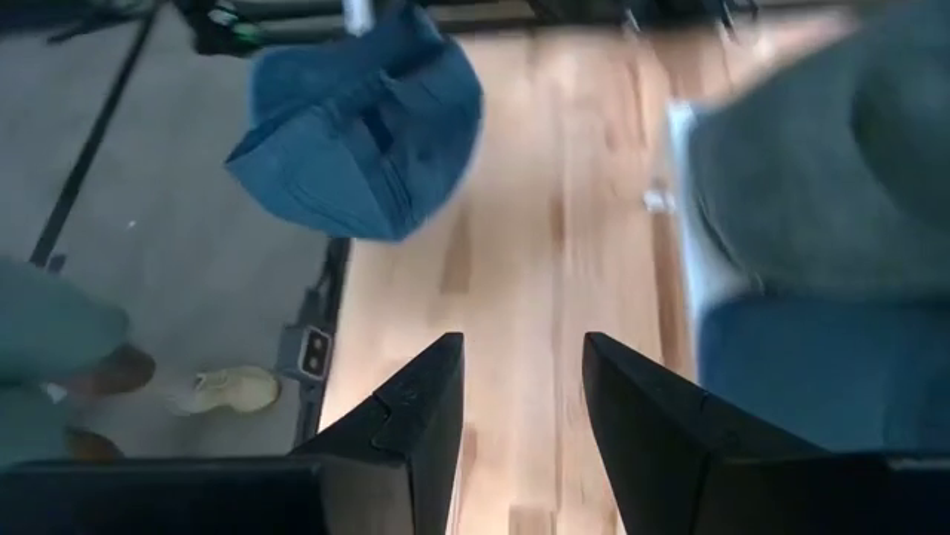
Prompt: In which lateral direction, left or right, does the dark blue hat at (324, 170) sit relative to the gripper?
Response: Left

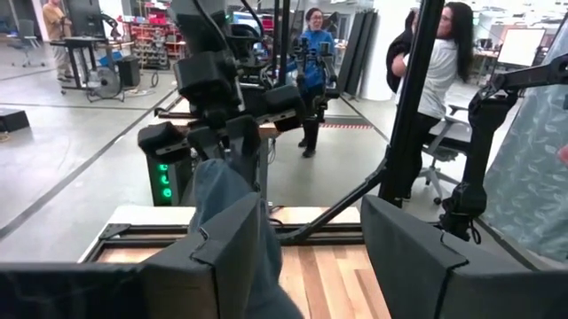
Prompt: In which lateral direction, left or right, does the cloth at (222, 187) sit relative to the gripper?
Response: Left

